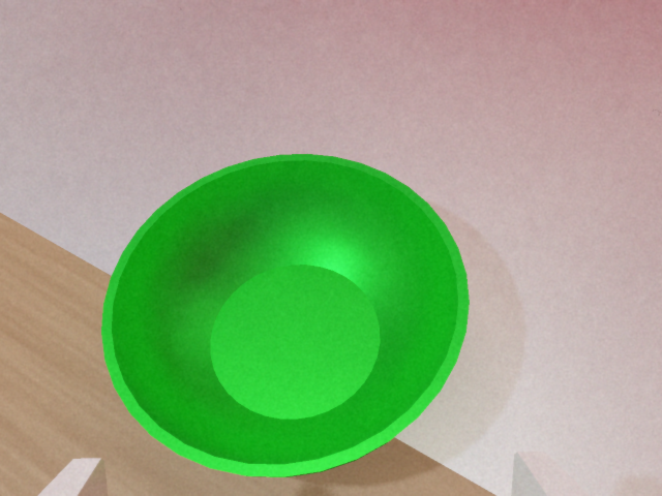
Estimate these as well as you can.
Distance of pixel (434, 346) relative to the bowl at (284, 315)? I need it in centimetres.
Approx. 5.4 cm
What's the range from the camera to pixel (53, 363)? I need it in centimetres.
Approx. 21.7 cm
Distance of pixel (53, 363) relative to pixel (52, 43)? I need it in centimetres.
Approx. 18.2 cm
does the camera sit more than 50 cm from the bowl at (284, 315)
No
